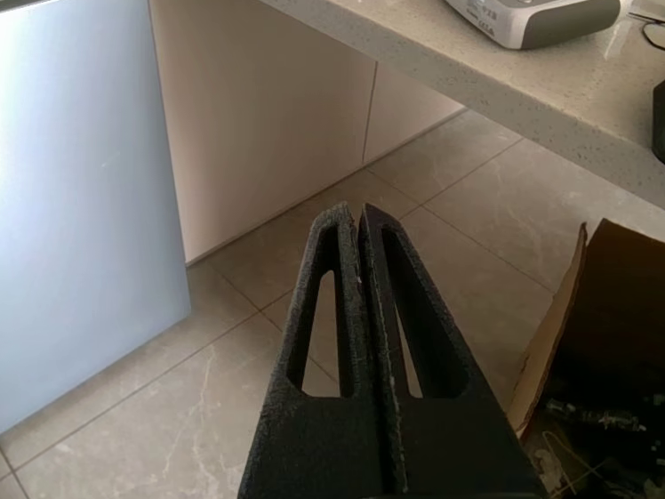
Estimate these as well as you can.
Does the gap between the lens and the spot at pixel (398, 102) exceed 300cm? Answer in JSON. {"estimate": false}
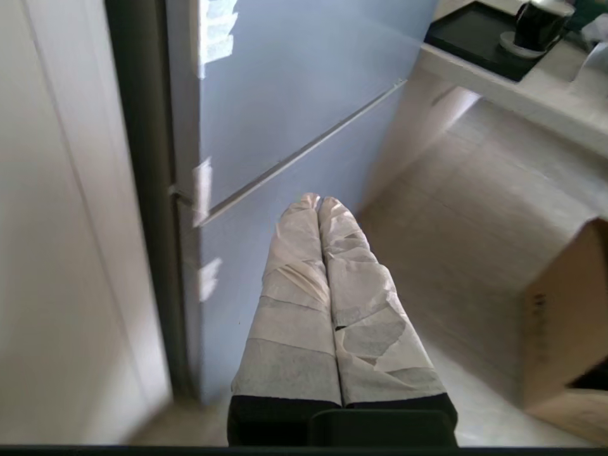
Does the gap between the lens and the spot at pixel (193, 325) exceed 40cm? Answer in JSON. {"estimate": true}
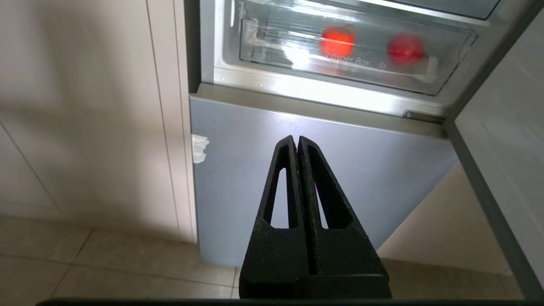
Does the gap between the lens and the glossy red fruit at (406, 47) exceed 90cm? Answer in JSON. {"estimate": false}
